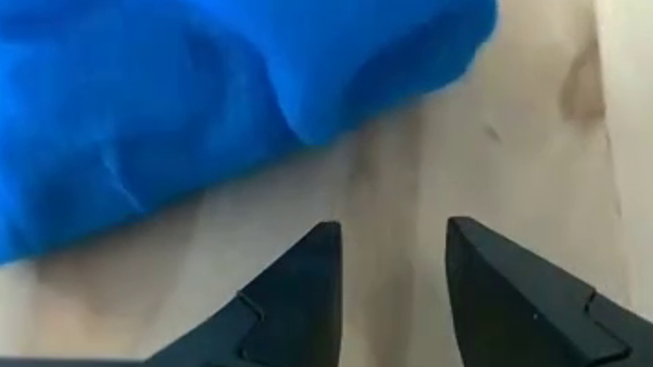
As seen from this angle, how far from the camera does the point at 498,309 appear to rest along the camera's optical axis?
0.260 ft

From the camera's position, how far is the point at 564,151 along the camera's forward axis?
0.138 metres

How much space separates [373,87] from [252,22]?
0.027 meters

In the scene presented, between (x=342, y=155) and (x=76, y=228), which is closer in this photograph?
(x=76, y=228)

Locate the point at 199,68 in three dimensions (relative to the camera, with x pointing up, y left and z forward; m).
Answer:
(0.018, 0.020, 0.094)

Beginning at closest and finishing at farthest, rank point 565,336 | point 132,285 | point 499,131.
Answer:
point 565,336
point 132,285
point 499,131

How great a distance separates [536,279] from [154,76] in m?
0.064

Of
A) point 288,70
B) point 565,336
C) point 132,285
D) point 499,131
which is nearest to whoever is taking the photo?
point 565,336

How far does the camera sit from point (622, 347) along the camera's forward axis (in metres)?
0.061

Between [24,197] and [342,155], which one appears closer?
[24,197]

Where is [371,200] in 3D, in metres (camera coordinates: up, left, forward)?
(-0.004, -0.010, 0.128)

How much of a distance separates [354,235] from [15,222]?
6.3 cm

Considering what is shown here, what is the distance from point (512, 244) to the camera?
91mm

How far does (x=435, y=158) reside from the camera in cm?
13.4

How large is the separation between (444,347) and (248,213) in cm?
4.8

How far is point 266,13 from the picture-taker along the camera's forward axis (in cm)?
8.3

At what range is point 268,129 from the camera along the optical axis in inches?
4.03

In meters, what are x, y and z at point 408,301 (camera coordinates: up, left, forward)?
(-0.024, -0.016, 0.122)

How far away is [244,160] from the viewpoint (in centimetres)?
10.8

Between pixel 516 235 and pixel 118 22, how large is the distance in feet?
0.297

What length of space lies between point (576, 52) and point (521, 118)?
1.04 inches

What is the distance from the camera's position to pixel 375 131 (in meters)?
0.134

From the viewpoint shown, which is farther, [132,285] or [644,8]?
[644,8]
